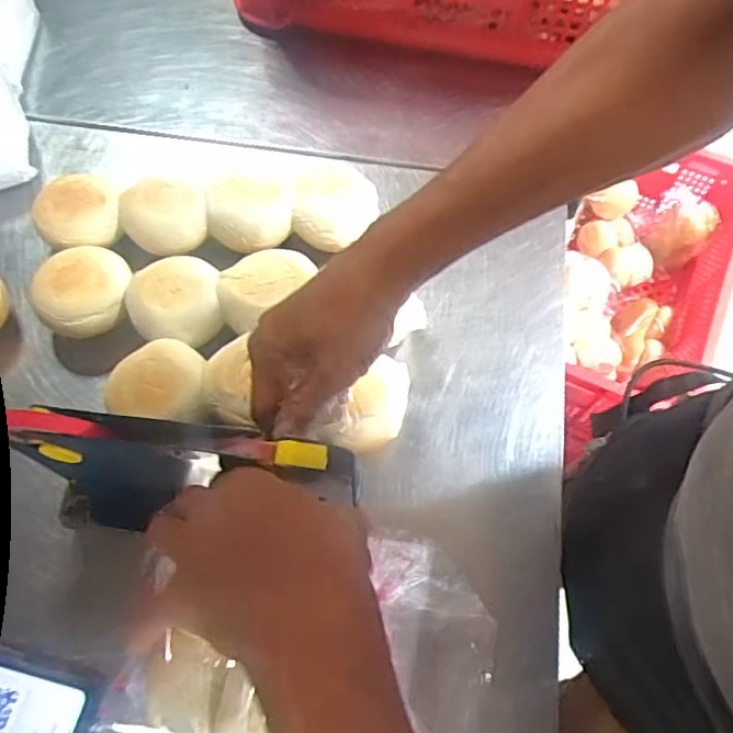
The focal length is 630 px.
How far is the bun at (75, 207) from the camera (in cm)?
55.0
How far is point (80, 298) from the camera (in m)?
0.488
